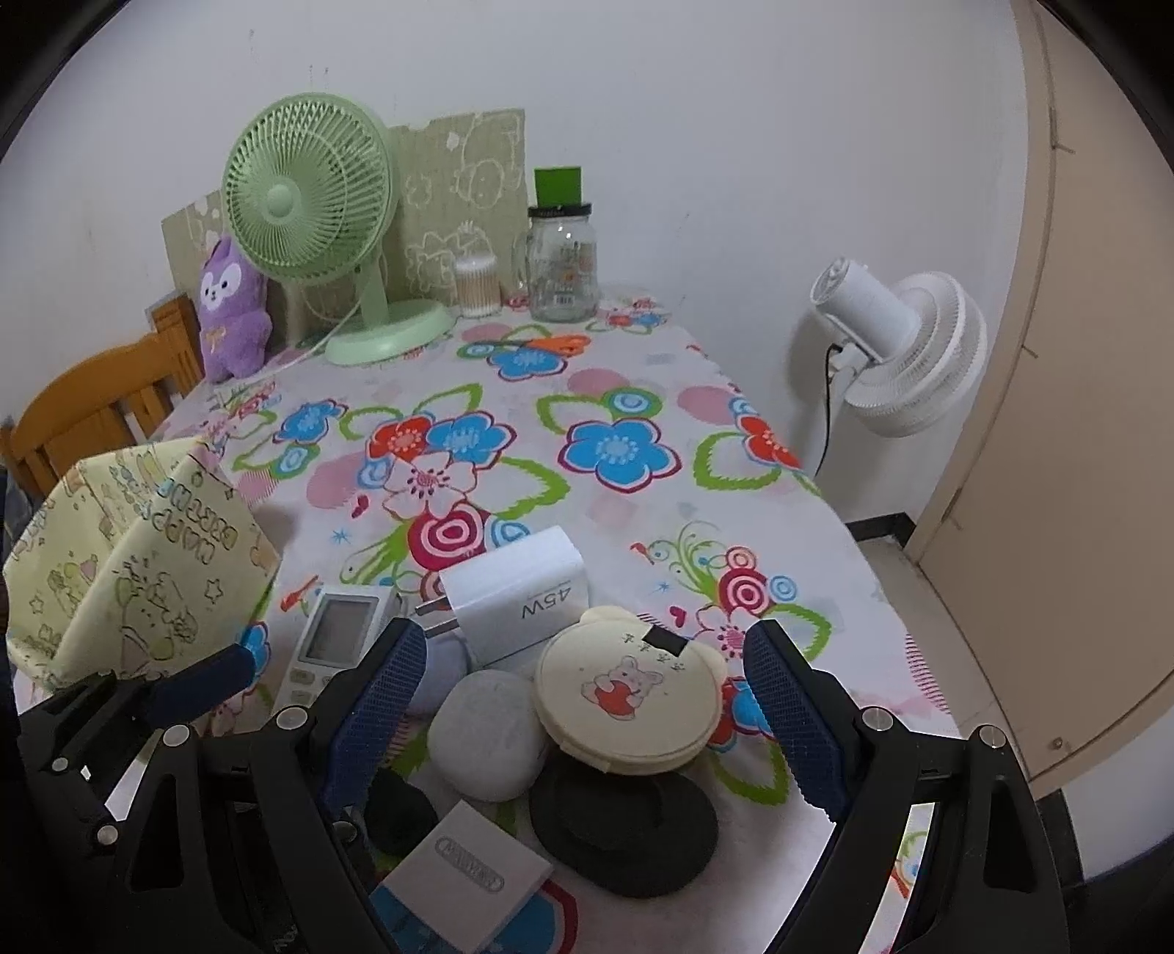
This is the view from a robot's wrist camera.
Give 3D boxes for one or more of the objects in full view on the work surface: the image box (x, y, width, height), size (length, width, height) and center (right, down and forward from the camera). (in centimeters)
- white round case: [535, 607, 190, 168]; [6.9, 6.9, 2.9]; [1.7, 8.3, 15.9] cm

